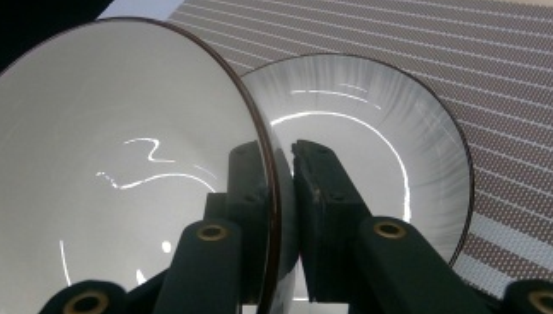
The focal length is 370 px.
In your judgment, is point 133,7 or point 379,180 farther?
point 133,7

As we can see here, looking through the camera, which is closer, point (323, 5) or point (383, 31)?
point (383, 31)

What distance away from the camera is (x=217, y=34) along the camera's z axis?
353 mm

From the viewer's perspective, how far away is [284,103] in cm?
26.5

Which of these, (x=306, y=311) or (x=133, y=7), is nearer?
(x=306, y=311)

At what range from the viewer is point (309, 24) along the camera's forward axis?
12.52 inches

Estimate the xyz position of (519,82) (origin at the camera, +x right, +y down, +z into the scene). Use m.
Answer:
(0.144, -0.044, 0.231)

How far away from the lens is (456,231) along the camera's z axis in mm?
171

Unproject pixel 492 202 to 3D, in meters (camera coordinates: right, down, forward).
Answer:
(0.110, 0.023, 0.201)

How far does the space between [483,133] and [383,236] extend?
184 millimetres

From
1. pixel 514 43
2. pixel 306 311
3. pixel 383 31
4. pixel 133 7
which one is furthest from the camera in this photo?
pixel 133 7

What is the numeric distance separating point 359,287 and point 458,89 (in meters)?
0.206

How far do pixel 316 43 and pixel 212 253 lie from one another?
0.269 metres

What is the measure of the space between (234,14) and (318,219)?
1.081ft

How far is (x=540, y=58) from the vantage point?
235 mm

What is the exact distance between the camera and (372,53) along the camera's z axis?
27.9 cm

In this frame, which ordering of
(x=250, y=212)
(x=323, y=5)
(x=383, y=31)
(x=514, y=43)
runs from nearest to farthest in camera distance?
(x=250, y=212)
(x=514, y=43)
(x=383, y=31)
(x=323, y=5)

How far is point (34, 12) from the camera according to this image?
47.6cm

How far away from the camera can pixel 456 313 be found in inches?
2.04

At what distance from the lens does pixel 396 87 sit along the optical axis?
224mm

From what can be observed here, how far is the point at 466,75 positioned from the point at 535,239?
107mm

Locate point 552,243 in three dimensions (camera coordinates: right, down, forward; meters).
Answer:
(0.128, 0.040, 0.185)
